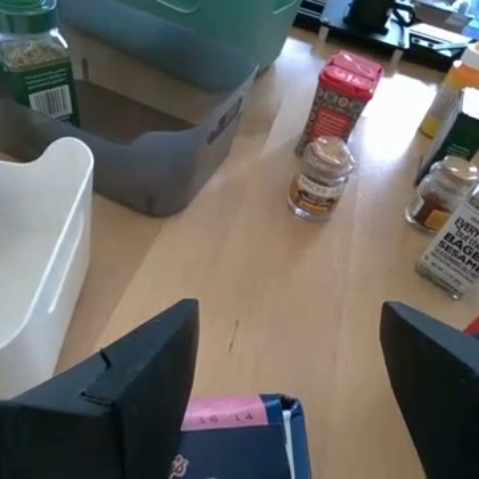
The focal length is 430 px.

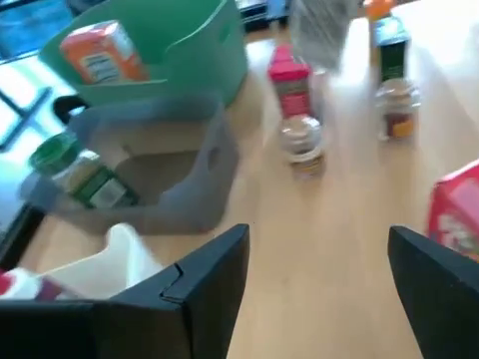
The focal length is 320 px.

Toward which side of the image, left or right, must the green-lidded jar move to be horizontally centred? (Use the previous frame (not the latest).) right
